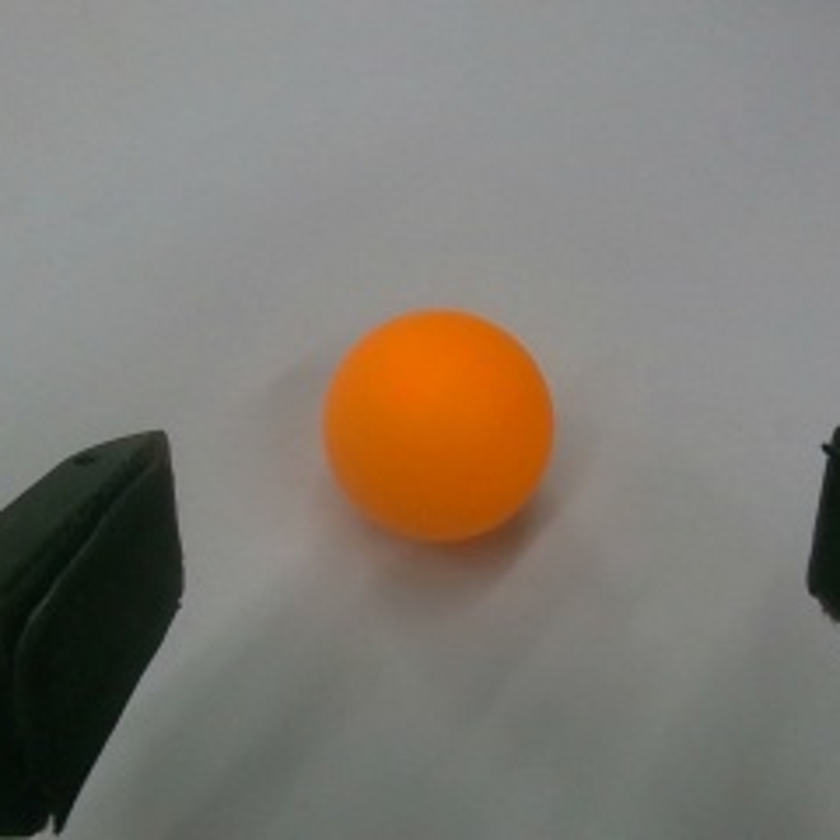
**Give your best guess for how wide the ball is.**
about 3.8 centimetres

